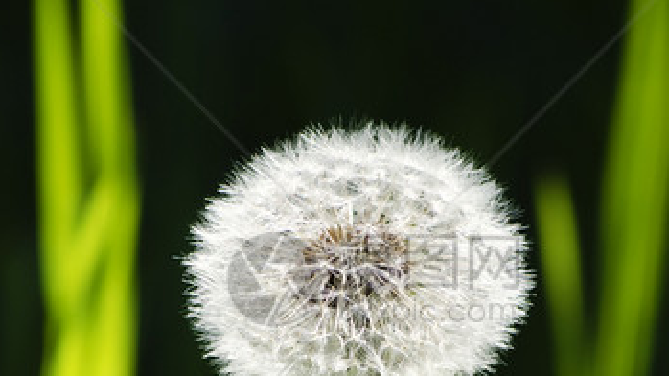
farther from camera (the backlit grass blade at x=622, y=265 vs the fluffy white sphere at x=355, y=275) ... the backlit grass blade
